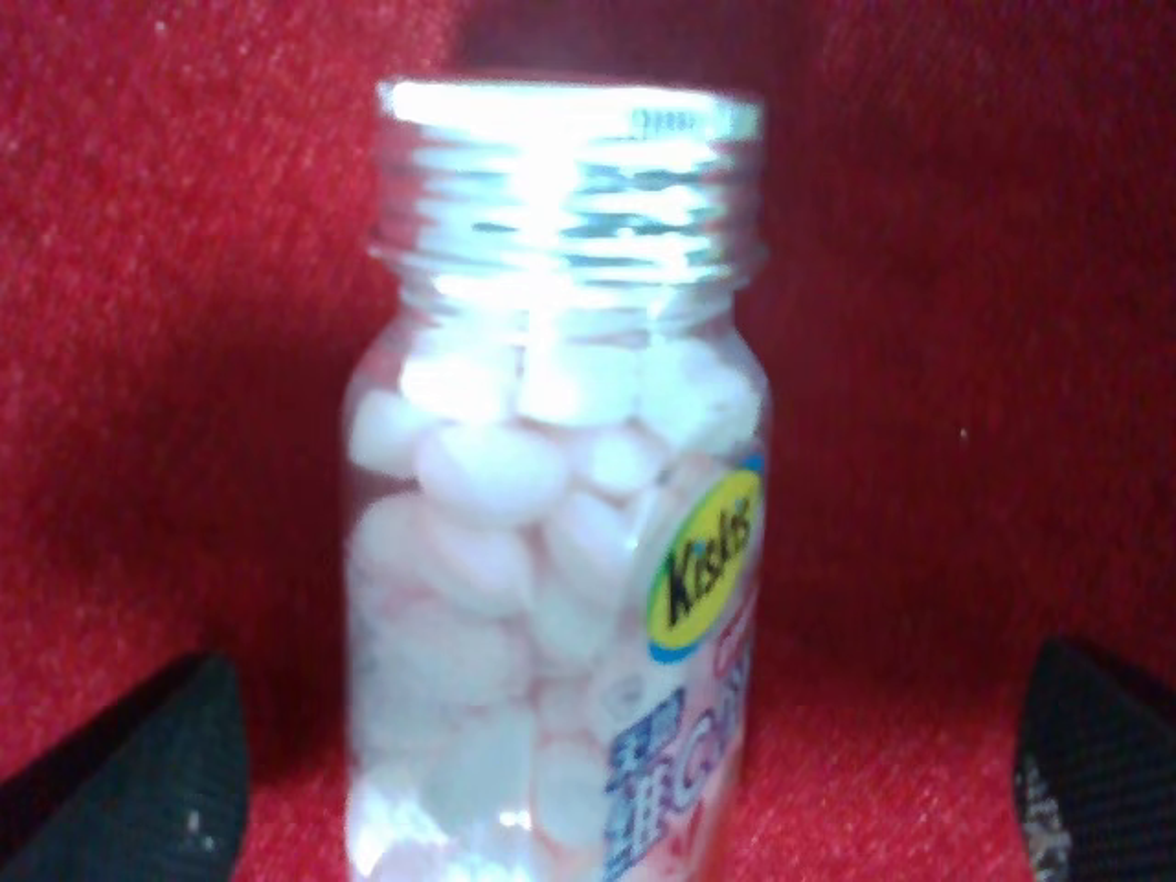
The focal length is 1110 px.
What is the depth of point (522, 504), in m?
0.085
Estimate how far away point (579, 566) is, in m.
0.085
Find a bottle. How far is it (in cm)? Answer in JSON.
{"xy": [557, 408], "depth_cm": 8.5}
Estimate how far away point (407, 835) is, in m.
0.094
